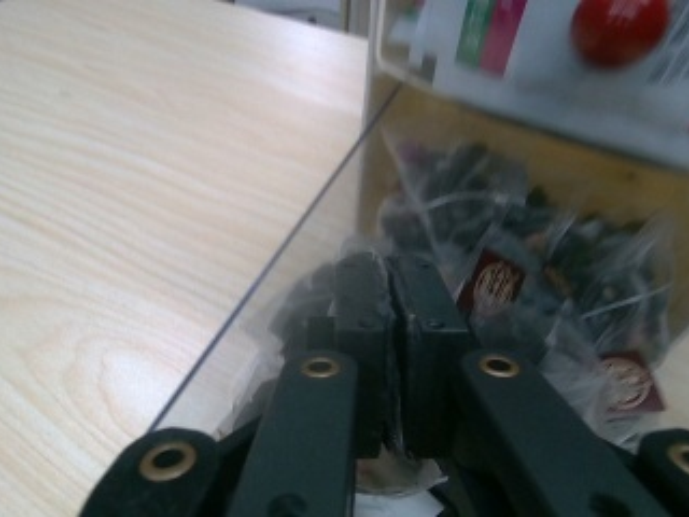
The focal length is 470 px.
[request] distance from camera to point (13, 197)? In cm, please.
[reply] Seen from the camera, point (13, 197) lies at a depth of 24.8 centimetres.
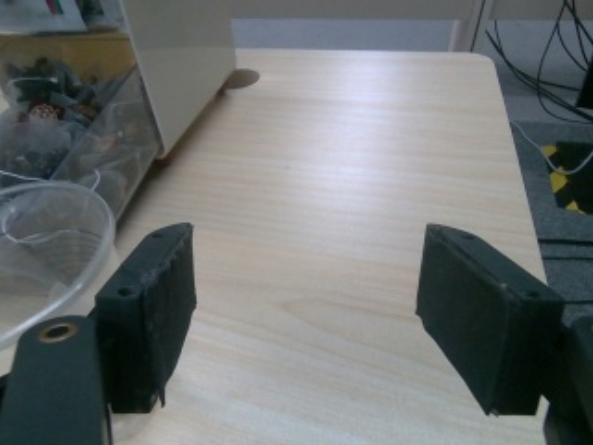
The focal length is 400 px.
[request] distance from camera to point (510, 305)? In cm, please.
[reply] Seen from the camera, point (510, 305) lies at a depth of 7.0 centimetres.
